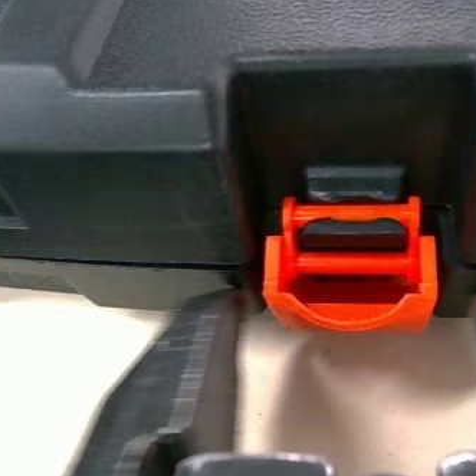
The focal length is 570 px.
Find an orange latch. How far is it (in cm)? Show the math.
Pixel: (345, 259)
Endpoints: (263, 264), (437, 264)
Span in pixels = 437 − 263 = 174 px
Actual span ≈ 2.7 cm
Depth = focal length × actual span ÷ span in pixels = 570 × 2.7 ÷ 174 = 8.8 cm
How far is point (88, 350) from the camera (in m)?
0.13
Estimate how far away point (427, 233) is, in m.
0.09
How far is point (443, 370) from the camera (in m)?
0.12
